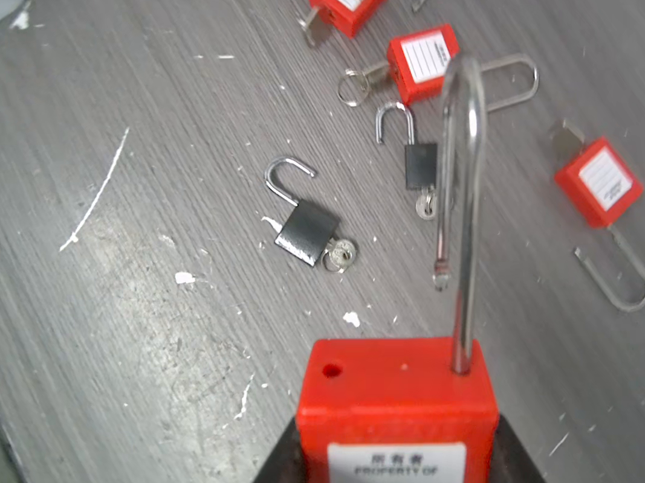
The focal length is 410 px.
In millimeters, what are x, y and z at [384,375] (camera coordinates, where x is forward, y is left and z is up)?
(85, -14, -26)

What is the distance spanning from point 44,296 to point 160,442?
10.6cm

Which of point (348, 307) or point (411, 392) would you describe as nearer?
point (411, 392)

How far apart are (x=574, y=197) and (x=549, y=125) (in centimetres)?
5.4

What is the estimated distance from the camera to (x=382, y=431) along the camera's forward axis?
0.08 metres

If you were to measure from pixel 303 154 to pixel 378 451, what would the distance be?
217mm

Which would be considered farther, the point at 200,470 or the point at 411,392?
the point at 200,470

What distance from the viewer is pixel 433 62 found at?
0.26 metres

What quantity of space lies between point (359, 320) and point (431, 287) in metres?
0.05

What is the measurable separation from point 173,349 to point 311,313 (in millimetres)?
82

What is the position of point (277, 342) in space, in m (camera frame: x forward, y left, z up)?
(0.268, 0.025, -0.057)

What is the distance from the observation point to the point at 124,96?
0.941 feet

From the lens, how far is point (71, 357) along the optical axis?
0.28m

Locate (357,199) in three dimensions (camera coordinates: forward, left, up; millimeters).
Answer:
(272, -25, 27)

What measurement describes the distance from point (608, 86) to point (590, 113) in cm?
2.8

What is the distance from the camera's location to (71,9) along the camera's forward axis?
11.56 inches

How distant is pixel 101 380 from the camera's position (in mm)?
273

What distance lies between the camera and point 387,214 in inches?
10.64

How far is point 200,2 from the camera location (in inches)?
11.39

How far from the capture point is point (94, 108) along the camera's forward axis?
0.942ft
